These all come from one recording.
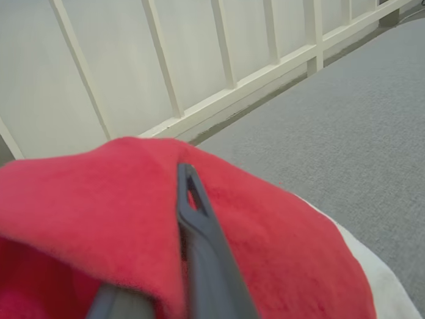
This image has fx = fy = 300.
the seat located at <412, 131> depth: 0.287 metres.
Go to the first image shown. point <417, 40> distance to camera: 0.452 metres.
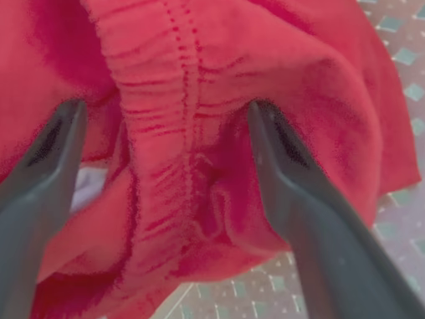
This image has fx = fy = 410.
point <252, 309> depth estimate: 0.161 metres.
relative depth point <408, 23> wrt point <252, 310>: -0.035 metres.
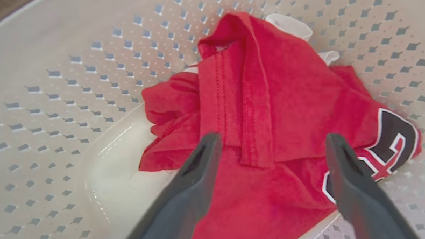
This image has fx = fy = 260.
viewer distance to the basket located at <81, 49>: 0.144 metres.
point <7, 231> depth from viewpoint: 0.159 metres.
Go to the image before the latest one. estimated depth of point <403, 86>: 0.138 metres.
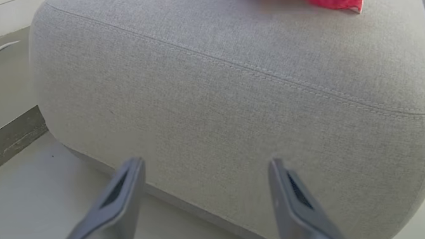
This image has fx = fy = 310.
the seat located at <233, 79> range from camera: 0.321 metres.
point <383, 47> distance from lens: 0.342 metres.
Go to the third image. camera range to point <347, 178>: 0.074 metres.
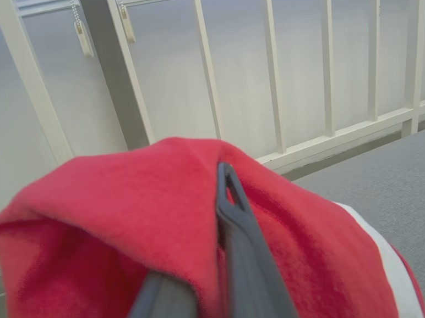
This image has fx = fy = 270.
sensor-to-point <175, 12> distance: 0.766 metres.
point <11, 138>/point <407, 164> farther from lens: Point <11, 138>.
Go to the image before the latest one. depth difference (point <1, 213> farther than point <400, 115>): 0.184 metres.
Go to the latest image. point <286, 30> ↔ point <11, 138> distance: 0.886 metres.
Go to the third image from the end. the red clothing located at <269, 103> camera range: 0.163 metres.
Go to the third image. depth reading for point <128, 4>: 0.136 metres.
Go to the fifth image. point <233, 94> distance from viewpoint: 0.889 metres.
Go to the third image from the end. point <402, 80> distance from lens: 0.158 metres.
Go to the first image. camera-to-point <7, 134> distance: 0.642 metres.
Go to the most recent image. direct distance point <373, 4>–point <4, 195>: 1.232 metres.
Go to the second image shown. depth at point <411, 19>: 0.125 metres.
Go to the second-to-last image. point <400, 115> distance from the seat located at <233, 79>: 0.159 metres.
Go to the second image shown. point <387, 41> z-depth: 0.135 metres.
